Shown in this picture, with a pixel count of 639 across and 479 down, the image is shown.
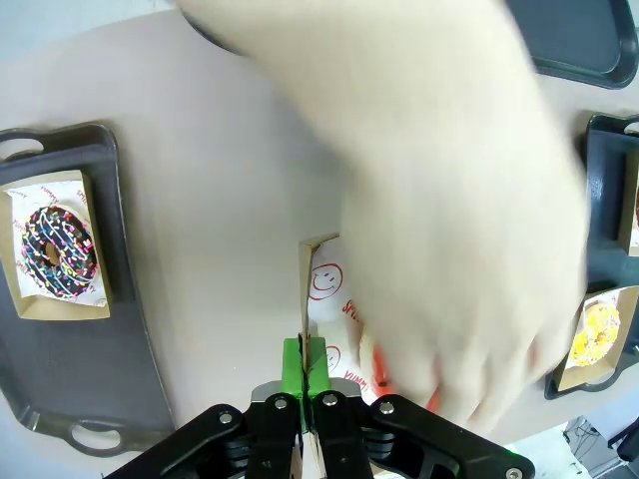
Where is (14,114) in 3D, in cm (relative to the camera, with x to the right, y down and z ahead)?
(-33.0, -14.6, 28.1)

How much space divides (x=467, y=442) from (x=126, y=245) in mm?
340

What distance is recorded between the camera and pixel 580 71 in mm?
311

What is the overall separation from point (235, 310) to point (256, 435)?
0.282 meters

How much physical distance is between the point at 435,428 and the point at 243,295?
29.3cm

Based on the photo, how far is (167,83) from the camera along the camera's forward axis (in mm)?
297

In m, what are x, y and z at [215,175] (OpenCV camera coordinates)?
(-0.091, -0.067, 0.325)

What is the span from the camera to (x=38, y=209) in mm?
276

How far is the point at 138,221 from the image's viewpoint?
329 millimetres

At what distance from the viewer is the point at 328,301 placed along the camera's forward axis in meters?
0.155

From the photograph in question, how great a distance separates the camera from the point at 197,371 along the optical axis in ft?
1.245

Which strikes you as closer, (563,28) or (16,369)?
(563,28)

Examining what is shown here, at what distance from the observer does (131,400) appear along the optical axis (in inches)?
15.00

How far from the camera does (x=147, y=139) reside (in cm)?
30.9

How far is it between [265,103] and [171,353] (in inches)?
11.08

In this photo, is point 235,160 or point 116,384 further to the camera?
point 116,384

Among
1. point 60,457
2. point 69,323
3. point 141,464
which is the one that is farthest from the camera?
point 60,457

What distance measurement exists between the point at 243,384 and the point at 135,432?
17.9 cm

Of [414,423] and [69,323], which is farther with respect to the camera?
[69,323]

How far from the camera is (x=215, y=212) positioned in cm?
33.4

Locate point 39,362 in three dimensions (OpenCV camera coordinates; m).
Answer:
(-0.358, 0.152, 0.360)

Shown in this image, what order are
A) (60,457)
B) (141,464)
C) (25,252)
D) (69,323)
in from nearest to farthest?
(141,464), (25,252), (69,323), (60,457)

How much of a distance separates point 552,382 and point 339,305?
0.453 metres
